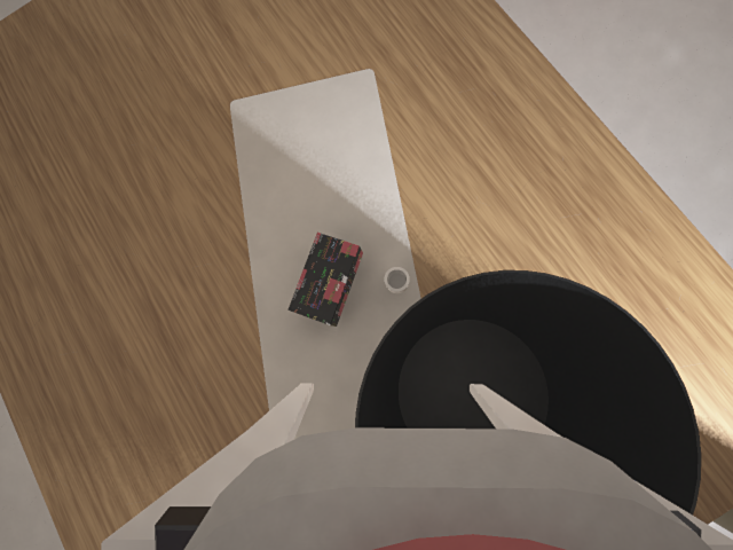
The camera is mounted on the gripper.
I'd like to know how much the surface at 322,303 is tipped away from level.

0°.

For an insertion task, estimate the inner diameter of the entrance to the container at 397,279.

26 mm.

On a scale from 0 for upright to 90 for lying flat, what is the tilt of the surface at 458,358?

90°.

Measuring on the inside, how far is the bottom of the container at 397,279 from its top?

26 mm.

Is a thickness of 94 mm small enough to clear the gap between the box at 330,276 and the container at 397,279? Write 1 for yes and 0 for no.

0

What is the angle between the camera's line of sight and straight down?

11°.

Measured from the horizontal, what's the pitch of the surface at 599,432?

82°.

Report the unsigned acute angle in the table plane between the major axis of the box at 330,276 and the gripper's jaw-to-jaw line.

71°.

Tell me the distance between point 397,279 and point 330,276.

97 mm.

